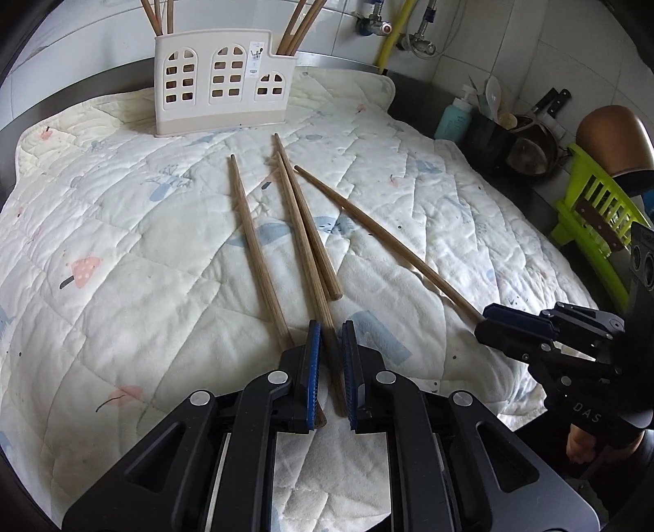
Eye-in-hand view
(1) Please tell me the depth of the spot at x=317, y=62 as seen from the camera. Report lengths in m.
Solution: approx. 0.364 m
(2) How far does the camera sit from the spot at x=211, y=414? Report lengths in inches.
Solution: approx. 2.4 in
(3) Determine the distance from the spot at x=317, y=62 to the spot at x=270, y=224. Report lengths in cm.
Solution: approx. 40.4 cm
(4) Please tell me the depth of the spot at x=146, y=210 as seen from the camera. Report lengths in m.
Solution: approx. 0.154 m
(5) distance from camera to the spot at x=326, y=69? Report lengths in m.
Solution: approx. 0.369 m
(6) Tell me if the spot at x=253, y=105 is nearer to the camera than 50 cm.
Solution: yes
